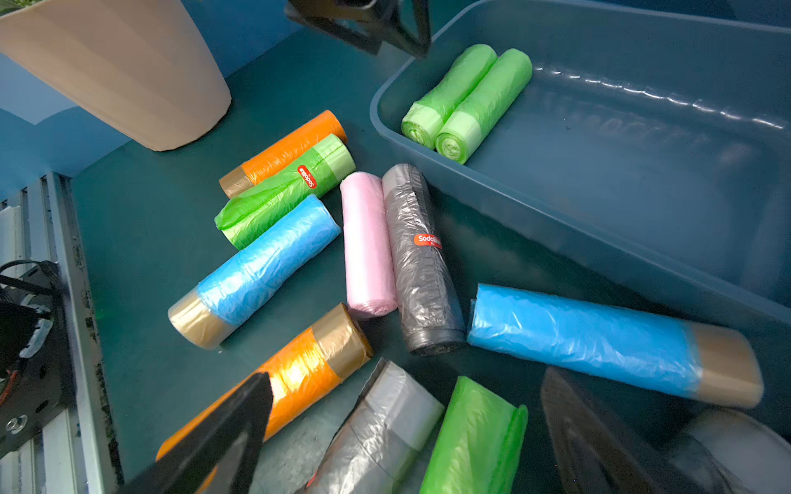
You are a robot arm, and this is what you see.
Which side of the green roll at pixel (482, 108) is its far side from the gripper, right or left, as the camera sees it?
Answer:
right
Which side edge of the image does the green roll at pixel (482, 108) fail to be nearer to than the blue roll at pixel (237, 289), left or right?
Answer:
left
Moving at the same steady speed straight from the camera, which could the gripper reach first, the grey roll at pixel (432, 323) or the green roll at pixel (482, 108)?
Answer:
the grey roll
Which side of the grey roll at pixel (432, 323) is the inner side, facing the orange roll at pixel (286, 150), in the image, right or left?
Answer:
left
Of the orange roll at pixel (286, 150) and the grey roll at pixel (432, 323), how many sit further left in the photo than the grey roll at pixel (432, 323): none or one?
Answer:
one
